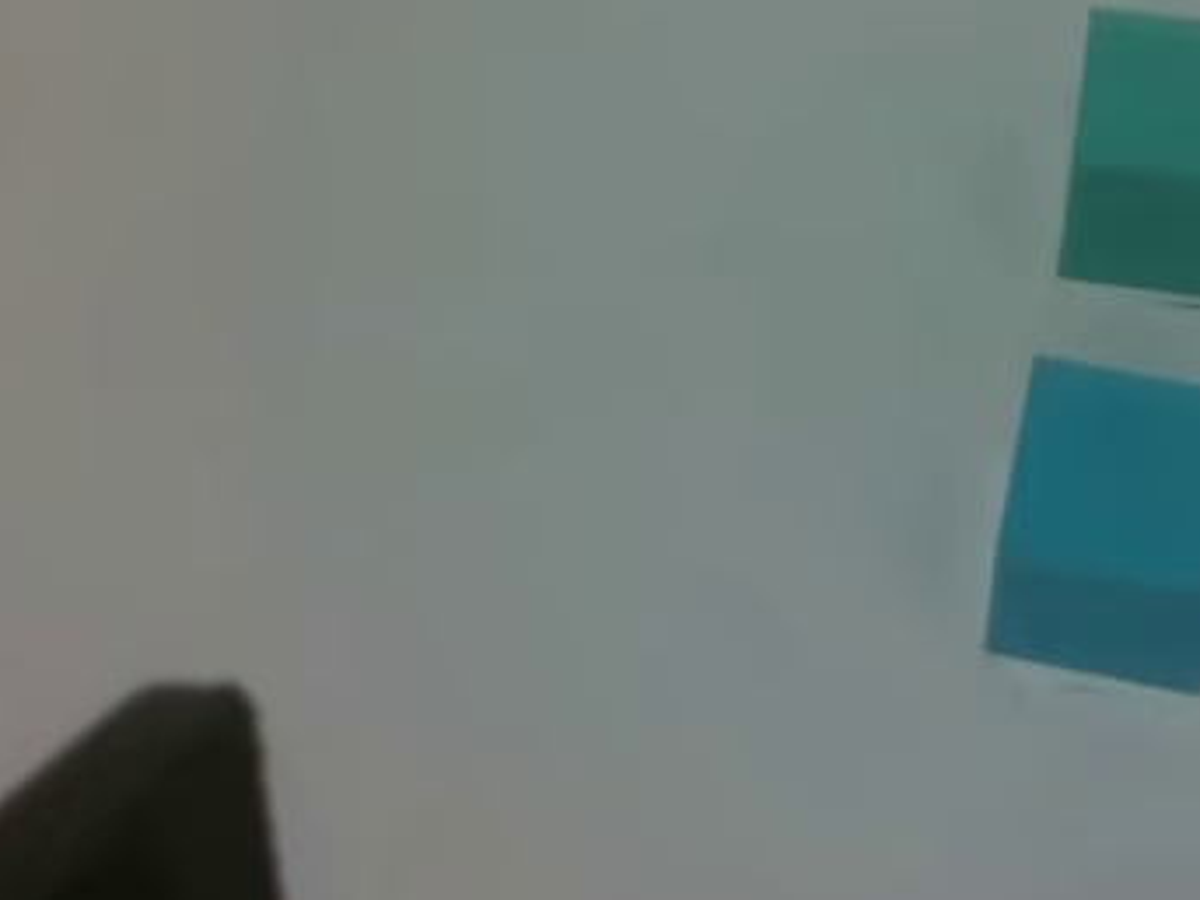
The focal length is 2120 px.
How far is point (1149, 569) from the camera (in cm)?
35.5
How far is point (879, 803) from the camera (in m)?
0.363
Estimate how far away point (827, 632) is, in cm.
38.3
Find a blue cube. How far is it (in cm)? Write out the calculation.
Pixel: (1128, 516)
Edges: (1100, 675), (1153, 379)
Apparent size = sqrt((1153 - 1100)**2 + (675 - 379)**2) = 301 px
Actual size ~ 5.3 cm
Distance = focal length * actual size / apparent size = 2120 * 5.3 / 301 = 37.3 cm
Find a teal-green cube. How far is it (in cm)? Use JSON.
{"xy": [1177, 155], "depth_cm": 40.9}
